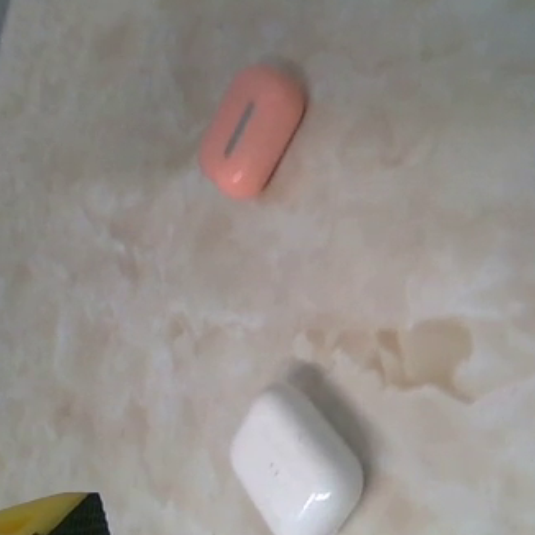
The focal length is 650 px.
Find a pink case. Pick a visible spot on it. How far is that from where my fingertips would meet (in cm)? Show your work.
Where the fingertips would meet: at (341, 524), depth ≈ 9.3 cm
Pink case: at (246, 138), depth ≈ 28.3 cm
Forward = object depth - fingertip depth = 28.3 - 9.3 = 19.0 cm
Right of the fingertips ≈ -4.0 cm
Down from the fingertips ≈ -9.8 cm
Distance = √(forward² + right² + down²) = √(19.0² + (-4.0)² + (-9.8)²) = 21.7 cm
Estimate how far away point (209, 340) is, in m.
0.31
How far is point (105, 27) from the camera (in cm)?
44.4
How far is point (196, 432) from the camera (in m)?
0.30
